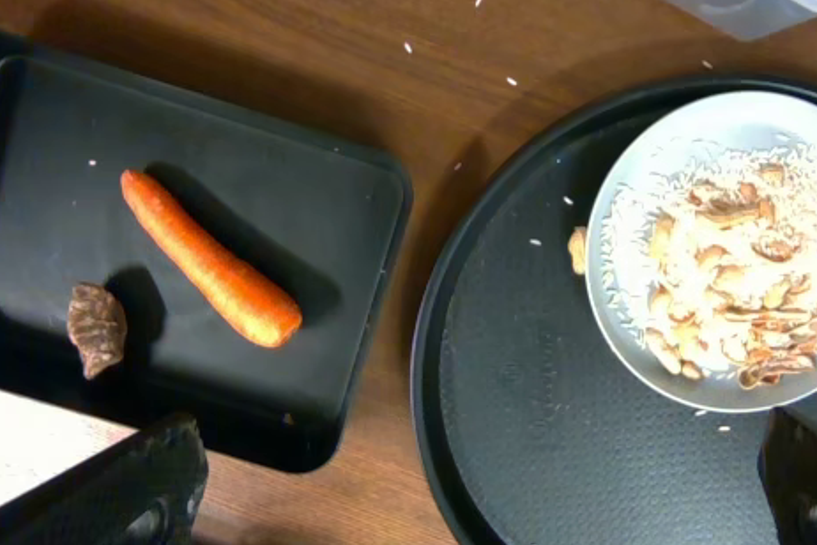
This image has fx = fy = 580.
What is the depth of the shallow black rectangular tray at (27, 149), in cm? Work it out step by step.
Real span ≈ 19.3 cm
Opposite edges: (77, 409), (176, 88)
Apparent span = √((176 − 77)² + (409 − 88)²) = 336 px
Distance from the camera = focal length × real span / apparent span = 580 × 19.3 / 336 = 33.3 cm
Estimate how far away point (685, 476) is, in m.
0.362
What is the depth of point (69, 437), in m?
0.354
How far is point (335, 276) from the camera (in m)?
0.348
